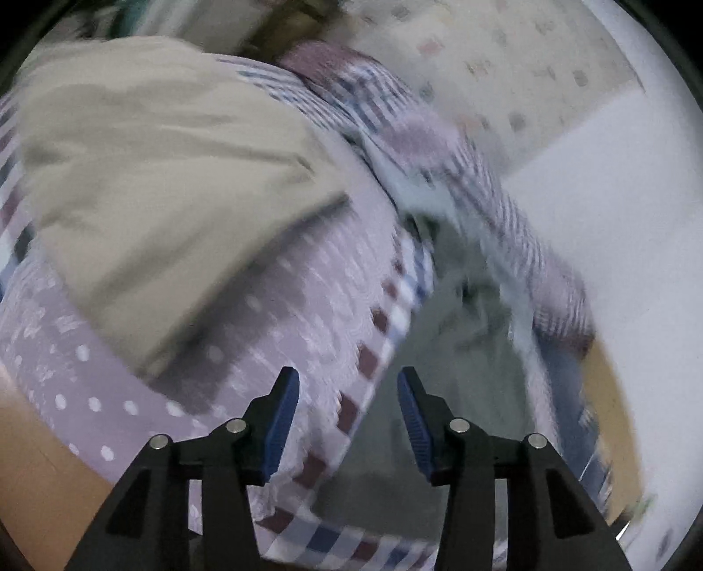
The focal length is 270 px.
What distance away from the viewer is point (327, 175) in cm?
22.3

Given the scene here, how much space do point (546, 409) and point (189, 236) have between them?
3.631 ft

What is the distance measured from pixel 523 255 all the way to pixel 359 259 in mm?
933

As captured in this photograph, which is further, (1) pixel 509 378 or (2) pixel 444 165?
(2) pixel 444 165

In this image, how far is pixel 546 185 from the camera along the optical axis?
1.030 metres

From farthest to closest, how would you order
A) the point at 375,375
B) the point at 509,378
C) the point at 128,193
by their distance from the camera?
the point at 509,378 > the point at 375,375 > the point at 128,193

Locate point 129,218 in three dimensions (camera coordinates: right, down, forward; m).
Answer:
(-0.102, -0.041, 0.092)

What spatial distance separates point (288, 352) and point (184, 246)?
0.080m

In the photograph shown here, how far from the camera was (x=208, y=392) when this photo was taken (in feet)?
0.373

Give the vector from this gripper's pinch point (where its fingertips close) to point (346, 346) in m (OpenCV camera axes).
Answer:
(0.000, -0.007, 0.050)

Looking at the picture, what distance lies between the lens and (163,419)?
9.3 cm

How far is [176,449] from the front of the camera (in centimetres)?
6.0

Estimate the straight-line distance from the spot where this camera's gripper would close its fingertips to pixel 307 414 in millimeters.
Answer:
35

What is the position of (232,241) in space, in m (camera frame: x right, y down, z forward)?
(-0.057, -0.033, 0.126)

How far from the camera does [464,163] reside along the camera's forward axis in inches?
28.35

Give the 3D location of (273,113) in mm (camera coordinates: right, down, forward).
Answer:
(-65, -172, 192)

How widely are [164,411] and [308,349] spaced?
0.294 ft

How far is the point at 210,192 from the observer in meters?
0.127

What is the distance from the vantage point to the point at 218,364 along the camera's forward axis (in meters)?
0.123

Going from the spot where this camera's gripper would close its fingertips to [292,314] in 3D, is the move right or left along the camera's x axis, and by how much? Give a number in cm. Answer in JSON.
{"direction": "left", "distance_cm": 3.2}

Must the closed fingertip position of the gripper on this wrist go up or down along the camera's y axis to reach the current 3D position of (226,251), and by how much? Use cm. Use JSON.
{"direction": "up", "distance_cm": 6.2}

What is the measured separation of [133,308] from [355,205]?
12.24 inches

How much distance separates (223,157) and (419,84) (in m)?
1.260

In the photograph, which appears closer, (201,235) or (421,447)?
(421,447)

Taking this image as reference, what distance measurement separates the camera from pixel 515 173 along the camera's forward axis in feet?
3.463

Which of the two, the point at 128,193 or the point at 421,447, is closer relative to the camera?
the point at 421,447

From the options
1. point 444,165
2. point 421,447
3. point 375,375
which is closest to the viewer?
point 421,447
